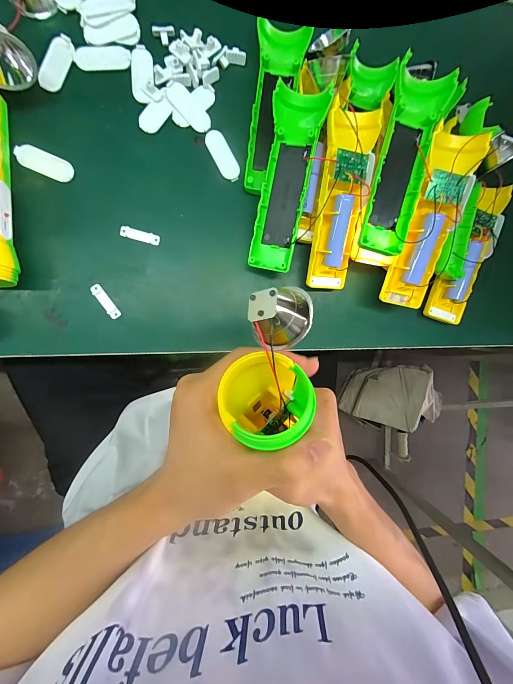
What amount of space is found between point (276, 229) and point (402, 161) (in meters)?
0.130

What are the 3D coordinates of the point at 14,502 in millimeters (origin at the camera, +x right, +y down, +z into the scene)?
(-852, 566, 1013)

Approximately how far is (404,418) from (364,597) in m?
0.854

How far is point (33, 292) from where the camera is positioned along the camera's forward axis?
0.274 metres

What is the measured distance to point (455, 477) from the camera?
130.2 cm

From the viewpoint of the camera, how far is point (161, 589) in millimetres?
209

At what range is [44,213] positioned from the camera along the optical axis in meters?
0.268

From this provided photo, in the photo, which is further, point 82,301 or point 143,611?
point 82,301

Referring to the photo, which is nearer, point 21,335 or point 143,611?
point 143,611

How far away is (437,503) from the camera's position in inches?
52.39

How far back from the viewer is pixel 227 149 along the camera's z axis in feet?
0.955

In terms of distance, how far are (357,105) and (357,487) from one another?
15.26 inches

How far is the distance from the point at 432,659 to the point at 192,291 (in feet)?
1.130

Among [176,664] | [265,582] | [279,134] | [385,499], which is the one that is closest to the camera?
[176,664]

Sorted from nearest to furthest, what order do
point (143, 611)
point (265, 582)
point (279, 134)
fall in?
point (143, 611)
point (265, 582)
point (279, 134)

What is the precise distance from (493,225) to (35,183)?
468mm

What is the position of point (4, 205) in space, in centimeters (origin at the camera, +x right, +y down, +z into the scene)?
(-21.3, -11.5, 24.3)

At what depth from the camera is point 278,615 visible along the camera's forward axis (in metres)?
0.196

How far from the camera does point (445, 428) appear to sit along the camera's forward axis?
130.2 cm

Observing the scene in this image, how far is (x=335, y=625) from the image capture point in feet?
0.649

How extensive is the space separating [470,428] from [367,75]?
1.457 meters

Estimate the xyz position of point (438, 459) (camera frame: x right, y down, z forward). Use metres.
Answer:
(0.842, 0.544, 1.332)
